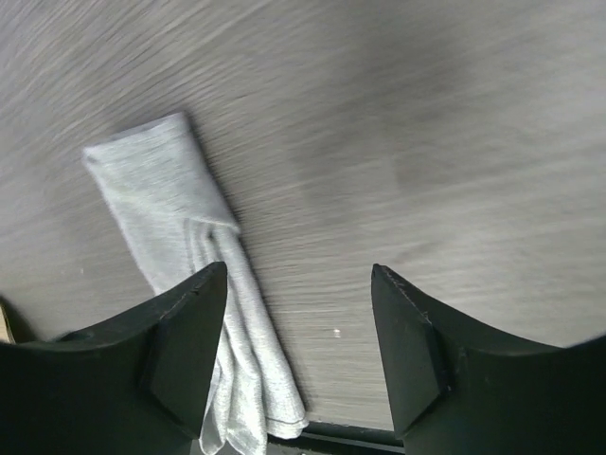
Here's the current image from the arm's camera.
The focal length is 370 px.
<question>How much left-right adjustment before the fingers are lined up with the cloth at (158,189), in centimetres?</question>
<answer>8.1cm left.</answer>
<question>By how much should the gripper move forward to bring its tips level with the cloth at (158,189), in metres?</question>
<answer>About 0.070m.</answer>
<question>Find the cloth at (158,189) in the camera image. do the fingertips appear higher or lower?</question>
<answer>Lower.</answer>
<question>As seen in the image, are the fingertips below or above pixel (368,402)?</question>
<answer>Above.</answer>
